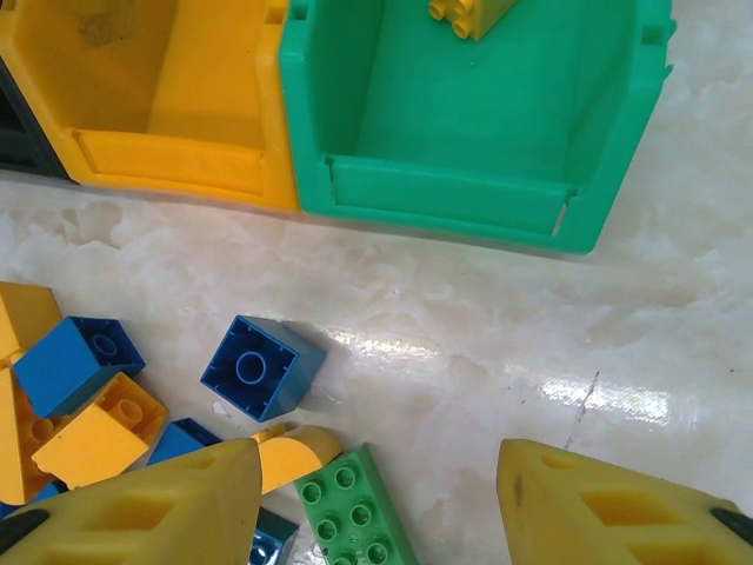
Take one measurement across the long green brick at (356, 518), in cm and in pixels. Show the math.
True span ≈ 3.4 cm
Edge pixels: (317, 536), (391, 503)
Apparent span = √((391 − 317)² + (536 − 503)²) = 81 px
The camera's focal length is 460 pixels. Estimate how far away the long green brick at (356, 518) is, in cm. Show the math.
Depth = focal length × true span / apparent span = 460 × 3.4 / 81 = 19.3 cm
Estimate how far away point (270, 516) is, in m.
0.213
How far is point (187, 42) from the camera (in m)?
0.255
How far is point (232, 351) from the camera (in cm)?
19.0
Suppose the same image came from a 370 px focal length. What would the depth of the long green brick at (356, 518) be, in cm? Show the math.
Depth = focal length × true span / apparent span = 370 × 3.4 / 81 = 15.5 cm
